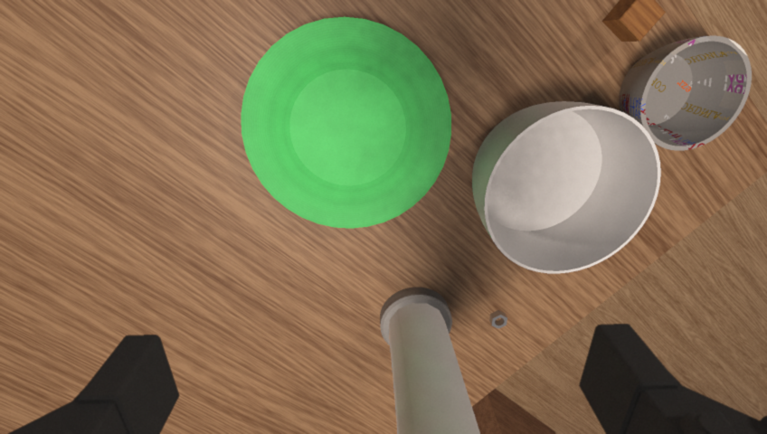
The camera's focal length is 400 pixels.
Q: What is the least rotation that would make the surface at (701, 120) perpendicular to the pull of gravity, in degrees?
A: 78
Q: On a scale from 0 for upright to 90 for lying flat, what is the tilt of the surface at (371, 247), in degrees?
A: 90
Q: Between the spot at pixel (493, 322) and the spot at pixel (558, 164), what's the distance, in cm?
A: 21.3
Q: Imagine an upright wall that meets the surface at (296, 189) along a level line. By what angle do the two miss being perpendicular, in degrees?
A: 16
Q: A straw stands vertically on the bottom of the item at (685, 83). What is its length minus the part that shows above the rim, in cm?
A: 5.1
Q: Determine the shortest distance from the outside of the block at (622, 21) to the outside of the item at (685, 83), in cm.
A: 1.9
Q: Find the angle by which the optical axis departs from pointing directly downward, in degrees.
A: 23
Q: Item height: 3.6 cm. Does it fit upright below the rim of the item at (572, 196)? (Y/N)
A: Y
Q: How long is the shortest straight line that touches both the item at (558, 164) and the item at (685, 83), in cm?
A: 1.0
